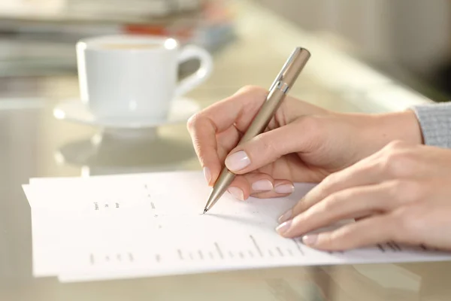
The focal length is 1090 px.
Between the pen clip at pixel column 284, row 68 and the silver pen at pixel column 264, row 115, how far is it?
Answer:
3.9 cm
distance camera the white saucer
Answer:
94.2 cm
Estimate the camera's range to the white coffee cup.
Answer:
95.2 cm
Depth of the spot at column 80, row 167 from the viewer?
Answer:
85.3 cm
